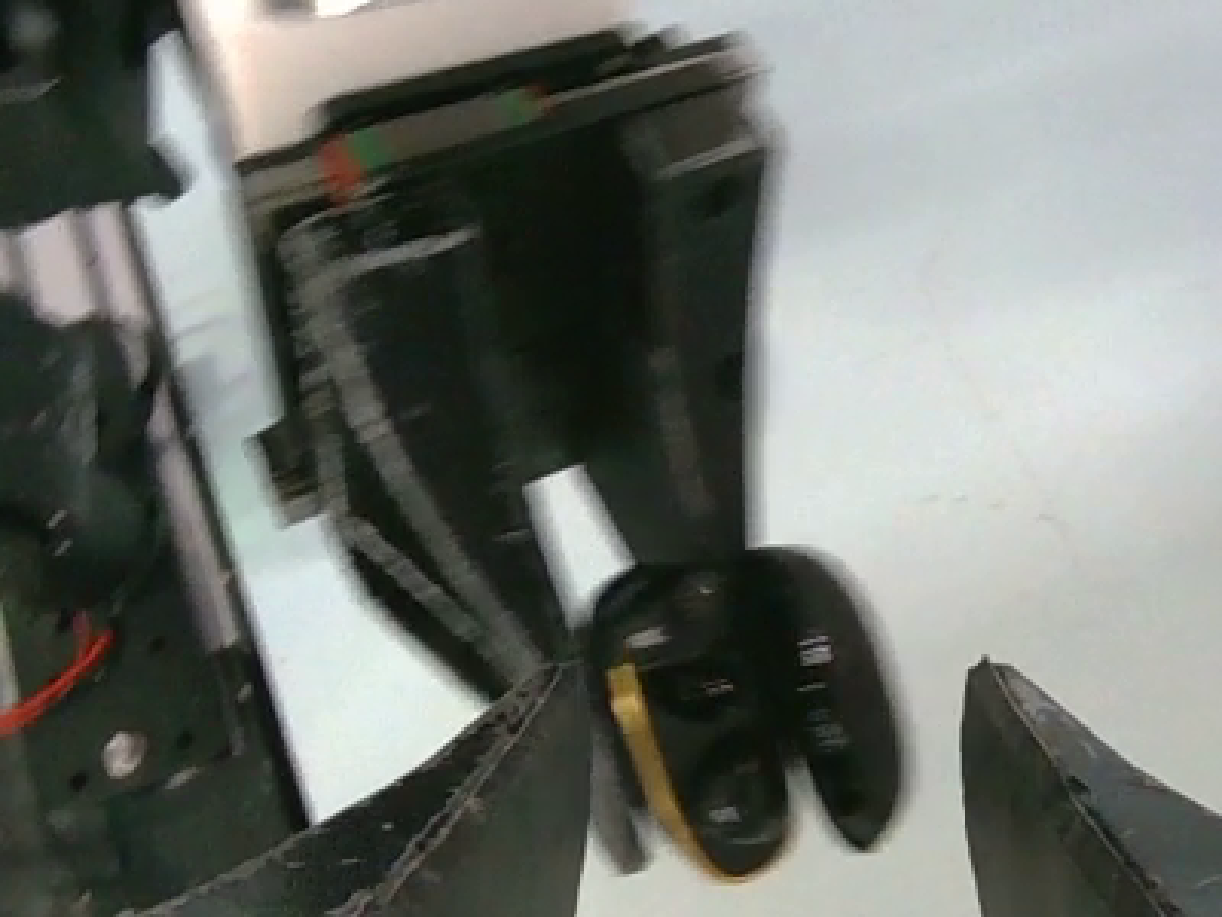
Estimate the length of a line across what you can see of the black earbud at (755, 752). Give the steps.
Real size ≈ 4.8 cm
Edges: (710, 569), (781, 853)
Size in the image = sqrt((781 - 710)^2 + (853 - 569)^2) = 293 px
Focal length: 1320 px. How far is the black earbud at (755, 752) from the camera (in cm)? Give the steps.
Distance = focal length * real size / size in the image = 1320 * 4.8 / 293 = 21.6 cm
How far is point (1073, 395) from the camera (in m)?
0.551
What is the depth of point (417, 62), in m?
0.183
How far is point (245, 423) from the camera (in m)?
0.541
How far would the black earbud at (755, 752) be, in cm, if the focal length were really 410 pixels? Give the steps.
Distance = focal length * real size / size in the image = 410 * 4.8 / 293 = 6.7 cm
